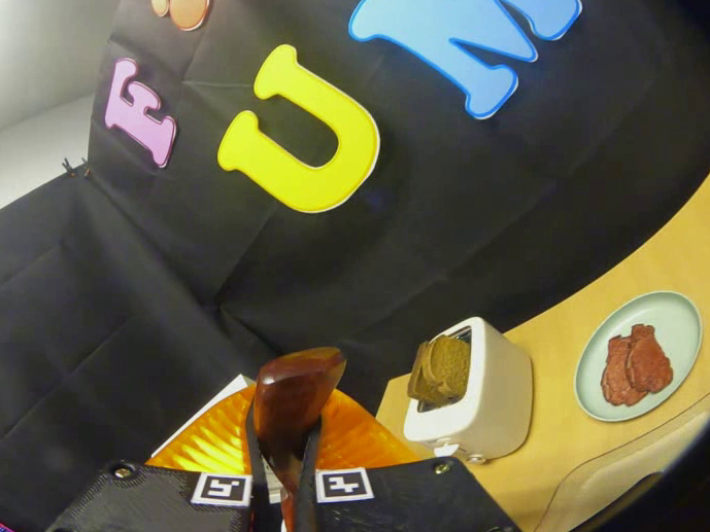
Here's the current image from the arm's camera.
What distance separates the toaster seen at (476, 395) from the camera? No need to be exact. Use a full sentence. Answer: The toaster seen at (476, 395) has a depth from the camera of 34cm.
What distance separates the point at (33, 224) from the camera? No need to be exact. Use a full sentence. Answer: The point at (33, 224) has a depth from the camera of 72cm.
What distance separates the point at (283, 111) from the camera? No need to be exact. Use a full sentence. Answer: The point at (283, 111) has a depth from the camera of 53cm.
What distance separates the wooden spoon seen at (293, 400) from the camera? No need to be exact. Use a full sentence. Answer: The wooden spoon seen at (293, 400) has a depth from the camera of 9cm.
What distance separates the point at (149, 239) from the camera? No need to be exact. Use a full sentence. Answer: The point at (149, 239) has a depth from the camera of 80cm.
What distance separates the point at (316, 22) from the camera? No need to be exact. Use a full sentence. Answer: The point at (316, 22) has a depth from the camera of 40cm.
